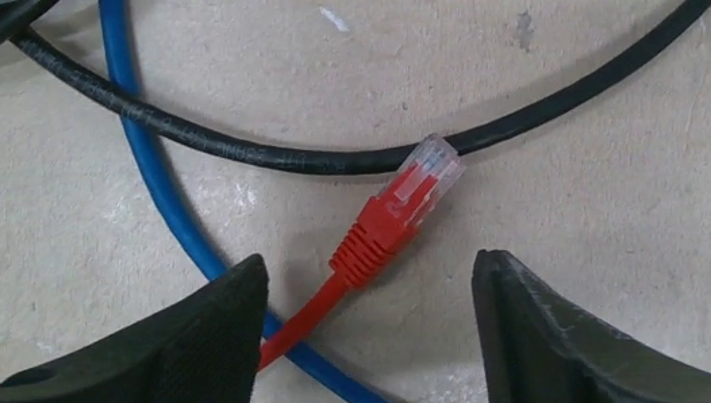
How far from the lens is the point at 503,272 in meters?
0.13

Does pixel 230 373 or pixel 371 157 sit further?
pixel 371 157

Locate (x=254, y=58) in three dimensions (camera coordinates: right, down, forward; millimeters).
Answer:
(-27, -40, 162)

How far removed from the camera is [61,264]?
0.17 metres

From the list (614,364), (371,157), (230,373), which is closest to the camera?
(614,364)

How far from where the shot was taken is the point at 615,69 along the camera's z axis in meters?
0.15

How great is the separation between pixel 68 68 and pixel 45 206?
4.0 cm

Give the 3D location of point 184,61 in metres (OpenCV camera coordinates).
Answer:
(-0.047, -0.039, 0.163)

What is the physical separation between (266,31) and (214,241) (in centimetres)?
6.0

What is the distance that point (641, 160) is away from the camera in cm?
15.9

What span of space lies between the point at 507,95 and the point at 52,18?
0.416 ft

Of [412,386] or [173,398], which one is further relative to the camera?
[412,386]

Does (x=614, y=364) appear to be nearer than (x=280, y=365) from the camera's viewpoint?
Yes

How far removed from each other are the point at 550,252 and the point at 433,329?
0.04 meters

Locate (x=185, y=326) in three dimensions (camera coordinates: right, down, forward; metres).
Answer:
(-0.027, 0.020, 0.098)

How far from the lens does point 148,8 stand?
16.2cm

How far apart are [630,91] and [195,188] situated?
4.96 inches

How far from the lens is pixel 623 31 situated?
0.512ft

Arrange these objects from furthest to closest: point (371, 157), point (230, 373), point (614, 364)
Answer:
point (371, 157) > point (230, 373) > point (614, 364)

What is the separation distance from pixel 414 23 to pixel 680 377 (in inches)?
4.47

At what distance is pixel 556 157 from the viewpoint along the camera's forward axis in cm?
16.0

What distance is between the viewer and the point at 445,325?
16.6 centimetres

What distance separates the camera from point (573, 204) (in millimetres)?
162
